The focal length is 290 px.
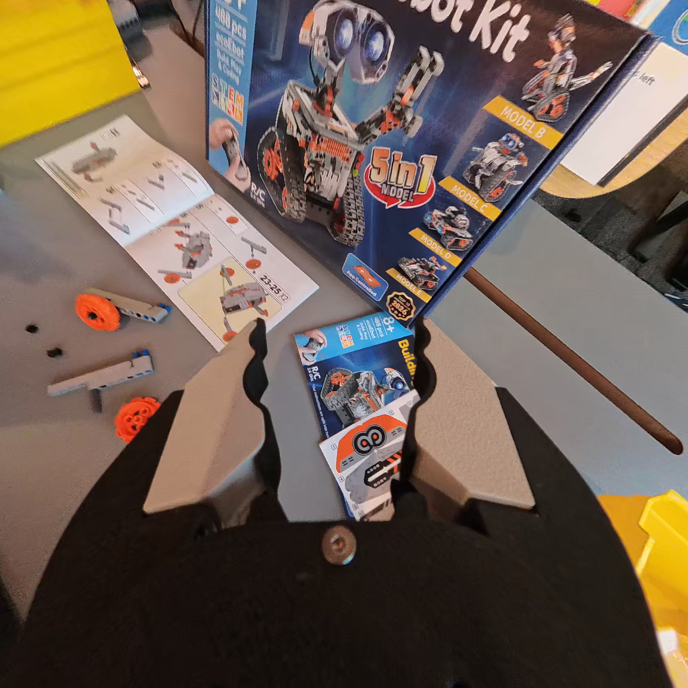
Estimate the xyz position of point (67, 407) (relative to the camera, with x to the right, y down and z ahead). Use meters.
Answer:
(-0.254, 0.059, 0.266)

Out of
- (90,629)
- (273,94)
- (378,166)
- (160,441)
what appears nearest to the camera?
(90,629)

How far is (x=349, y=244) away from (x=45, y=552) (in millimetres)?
361

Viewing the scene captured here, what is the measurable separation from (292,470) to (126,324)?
8.85 inches

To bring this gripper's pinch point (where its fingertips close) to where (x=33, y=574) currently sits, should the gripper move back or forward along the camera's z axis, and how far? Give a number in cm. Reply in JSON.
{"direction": "forward", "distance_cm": 7.0}

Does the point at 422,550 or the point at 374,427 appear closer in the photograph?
the point at 422,550

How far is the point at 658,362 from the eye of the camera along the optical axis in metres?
0.334

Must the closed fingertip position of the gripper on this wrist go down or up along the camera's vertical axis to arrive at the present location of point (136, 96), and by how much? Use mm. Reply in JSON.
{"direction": "up", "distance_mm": 336}

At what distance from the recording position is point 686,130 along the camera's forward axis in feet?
0.612

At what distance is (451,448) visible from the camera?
0.234 ft

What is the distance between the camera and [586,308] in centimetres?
35.2

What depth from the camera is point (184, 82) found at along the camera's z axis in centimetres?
42.7

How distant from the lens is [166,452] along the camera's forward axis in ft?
0.232

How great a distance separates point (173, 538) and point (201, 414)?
0.105 feet

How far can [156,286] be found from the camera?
31.3cm

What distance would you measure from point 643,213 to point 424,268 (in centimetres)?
192.5

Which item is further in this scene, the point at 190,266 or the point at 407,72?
the point at 190,266

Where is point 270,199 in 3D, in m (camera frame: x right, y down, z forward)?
(-0.081, -0.159, 0.317)

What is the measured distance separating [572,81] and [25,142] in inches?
22.69

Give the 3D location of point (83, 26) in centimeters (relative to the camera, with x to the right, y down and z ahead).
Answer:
(-29.8, -36.4, 33.1)

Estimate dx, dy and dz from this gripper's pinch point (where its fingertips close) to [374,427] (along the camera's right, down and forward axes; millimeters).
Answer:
(32, 94, 127)

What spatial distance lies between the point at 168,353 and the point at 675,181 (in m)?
2.450

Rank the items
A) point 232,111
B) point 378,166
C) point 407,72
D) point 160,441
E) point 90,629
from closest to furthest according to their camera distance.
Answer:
1. point 90,629
2. point 160,441
3. point 407,72
4. point 378,166
5. point 232,111

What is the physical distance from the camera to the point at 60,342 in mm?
285

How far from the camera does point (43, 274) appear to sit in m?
0.307

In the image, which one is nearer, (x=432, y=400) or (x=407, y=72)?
(x=432, y=400)

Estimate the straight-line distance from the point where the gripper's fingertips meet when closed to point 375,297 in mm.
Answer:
153
